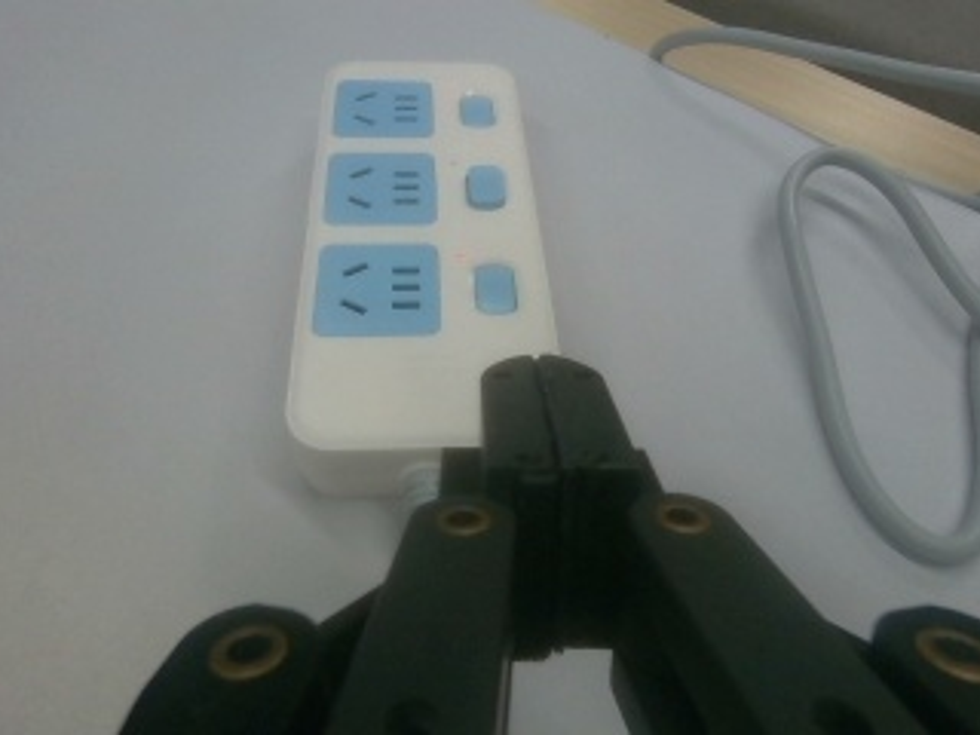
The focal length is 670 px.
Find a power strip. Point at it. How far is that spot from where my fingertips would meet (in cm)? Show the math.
Where the fingertips would meet: pixel (529, 406), depth ≈ 11.2 cm
Power strip: pixel (414, 258), depth ≈ 19.4 cm
Ahead = object depth - fingertip depth = 19.4 - 11.2 = 8.2 cm
Right of the fingertips ≈ -2.7 cm
Down from the fingertips ≈ -3.8 cm
Distance = √(ahead² + right² + down²) = √(8.2² + (-2.7)² + (-3.8)²) = 9.4 cm
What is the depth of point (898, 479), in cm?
19.5
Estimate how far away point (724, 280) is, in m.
0.237
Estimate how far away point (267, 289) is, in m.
0.223
